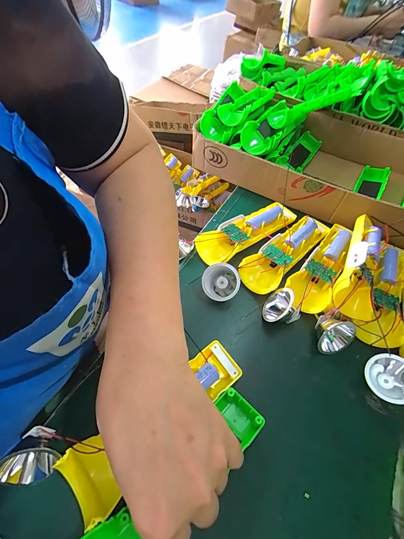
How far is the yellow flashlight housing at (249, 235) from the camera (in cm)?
36.6
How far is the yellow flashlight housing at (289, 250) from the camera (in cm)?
34.8
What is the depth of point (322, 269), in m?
0.326
